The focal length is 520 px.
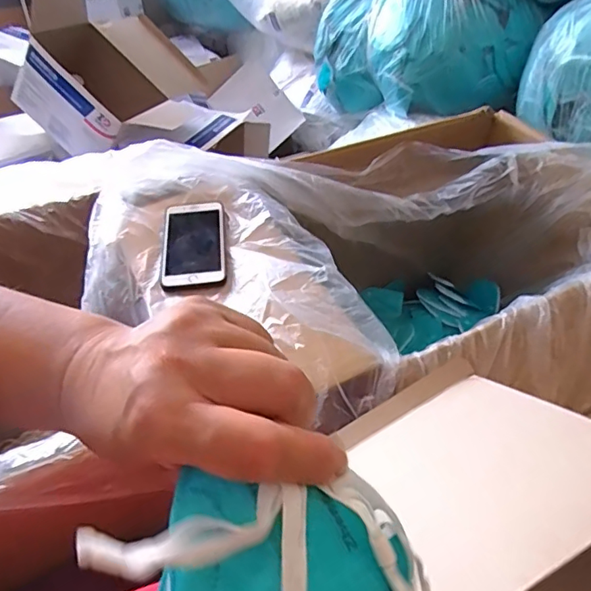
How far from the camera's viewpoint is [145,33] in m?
1.461

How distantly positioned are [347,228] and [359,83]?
0.770m

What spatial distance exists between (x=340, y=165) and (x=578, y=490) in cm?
67.6

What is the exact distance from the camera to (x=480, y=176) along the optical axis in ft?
2.935

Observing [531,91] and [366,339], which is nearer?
[366,339]

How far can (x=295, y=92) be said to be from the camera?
1.734 meters

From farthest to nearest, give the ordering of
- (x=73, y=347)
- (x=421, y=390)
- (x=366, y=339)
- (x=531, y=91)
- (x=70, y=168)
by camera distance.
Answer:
(x=531, y=91)
(x=70, y=168)
(x=366, y=339)
(x=421, y=390)
(x=73, y=347)

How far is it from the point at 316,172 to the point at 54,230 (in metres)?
0.416

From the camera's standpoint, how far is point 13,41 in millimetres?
1771

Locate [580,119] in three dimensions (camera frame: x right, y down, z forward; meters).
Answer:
(0.589, -0.363, 1.081)

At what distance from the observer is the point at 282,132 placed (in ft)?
5.378

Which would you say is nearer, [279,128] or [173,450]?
[173,450]

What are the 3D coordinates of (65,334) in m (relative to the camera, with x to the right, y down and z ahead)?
(-0.111, 0.019, 0.252)

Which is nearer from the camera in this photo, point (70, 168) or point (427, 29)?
point (70, 168)

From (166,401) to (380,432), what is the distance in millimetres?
285

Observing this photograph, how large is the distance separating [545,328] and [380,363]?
0.228m

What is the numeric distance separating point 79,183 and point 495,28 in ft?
3.416

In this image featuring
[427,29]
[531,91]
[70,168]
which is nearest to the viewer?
[70,168]

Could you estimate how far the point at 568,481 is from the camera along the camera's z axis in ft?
1.014

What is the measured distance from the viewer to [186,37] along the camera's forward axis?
7.428 feet

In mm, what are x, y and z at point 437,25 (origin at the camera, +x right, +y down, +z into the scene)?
(340, -648, 1256)

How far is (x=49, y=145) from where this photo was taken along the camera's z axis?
1.301m

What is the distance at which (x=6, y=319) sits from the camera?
25.1 centimetres
